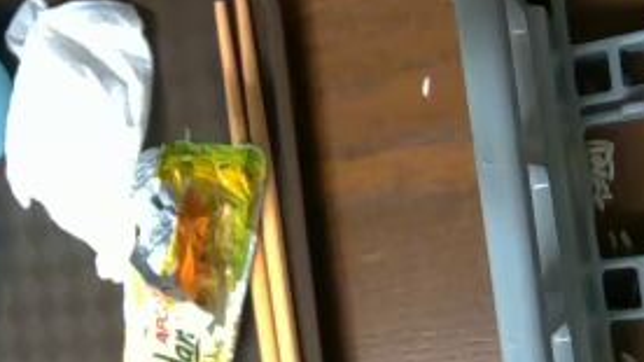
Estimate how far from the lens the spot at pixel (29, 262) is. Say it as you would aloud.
thirty-four centimetres

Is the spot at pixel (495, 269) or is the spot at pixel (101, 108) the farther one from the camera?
the spot at pixel (101, 108)

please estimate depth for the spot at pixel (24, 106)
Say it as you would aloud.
thirty-two centimetres

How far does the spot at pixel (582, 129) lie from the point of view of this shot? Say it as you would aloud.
twenty-four centimetres

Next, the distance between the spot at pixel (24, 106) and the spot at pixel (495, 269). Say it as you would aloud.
twenty-three centimetres

